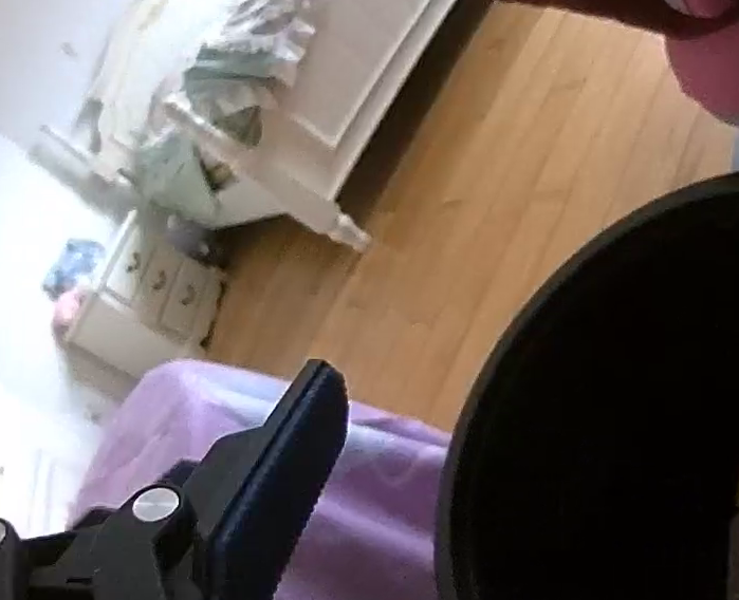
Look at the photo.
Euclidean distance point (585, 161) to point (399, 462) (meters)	0.9
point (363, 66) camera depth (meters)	1.9
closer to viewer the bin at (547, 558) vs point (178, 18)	bin at (547, 558)
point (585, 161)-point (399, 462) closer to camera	point (399, 462)
